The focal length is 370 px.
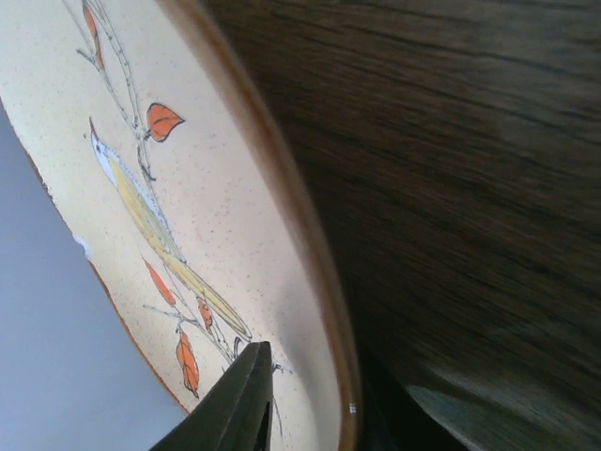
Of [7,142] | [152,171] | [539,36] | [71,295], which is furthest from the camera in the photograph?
[71,295]

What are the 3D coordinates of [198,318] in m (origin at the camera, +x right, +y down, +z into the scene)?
(-0.043, 0.036, 0.149)

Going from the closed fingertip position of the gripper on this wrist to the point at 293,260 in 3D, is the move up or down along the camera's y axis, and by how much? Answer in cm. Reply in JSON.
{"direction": "up", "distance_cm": 2.8}

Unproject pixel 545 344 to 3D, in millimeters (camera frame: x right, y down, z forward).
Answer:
(37, 18, 56)

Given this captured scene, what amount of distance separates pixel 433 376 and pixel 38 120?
18.7 cm

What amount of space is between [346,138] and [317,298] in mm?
34

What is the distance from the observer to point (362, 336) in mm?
91

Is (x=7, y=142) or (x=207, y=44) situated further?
(x=7, y=142)

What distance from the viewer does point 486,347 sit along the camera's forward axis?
6.4 centimetres

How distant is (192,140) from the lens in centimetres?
8.8

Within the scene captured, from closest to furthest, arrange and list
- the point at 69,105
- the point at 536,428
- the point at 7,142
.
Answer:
the point at 536,428 < the point at 69,105 < the point at 7,142

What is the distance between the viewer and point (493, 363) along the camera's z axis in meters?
0.065

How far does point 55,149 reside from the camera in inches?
6.61

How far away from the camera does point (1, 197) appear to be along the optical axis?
0.225 metres

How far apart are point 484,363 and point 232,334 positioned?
85 mm

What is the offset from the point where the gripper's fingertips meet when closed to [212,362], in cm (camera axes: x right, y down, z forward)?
(-4.0, 2.3, 6.3)

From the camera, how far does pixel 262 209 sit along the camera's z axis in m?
0.081

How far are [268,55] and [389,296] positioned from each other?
0.180ft

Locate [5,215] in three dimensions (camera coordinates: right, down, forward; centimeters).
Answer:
(-19.0, -0.8, 23.1)

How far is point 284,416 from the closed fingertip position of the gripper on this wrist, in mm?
36

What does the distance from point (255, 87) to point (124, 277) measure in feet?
0.507

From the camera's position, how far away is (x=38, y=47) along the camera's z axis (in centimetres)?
12.8

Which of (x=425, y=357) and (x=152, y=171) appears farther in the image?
(x=152, y=171)

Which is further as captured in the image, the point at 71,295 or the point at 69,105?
the point at 71,295

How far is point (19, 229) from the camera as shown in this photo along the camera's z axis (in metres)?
0.240

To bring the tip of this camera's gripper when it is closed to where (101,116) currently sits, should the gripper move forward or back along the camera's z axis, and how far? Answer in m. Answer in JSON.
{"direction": "forward", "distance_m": 0.028}

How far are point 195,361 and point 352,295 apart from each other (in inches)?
4.64
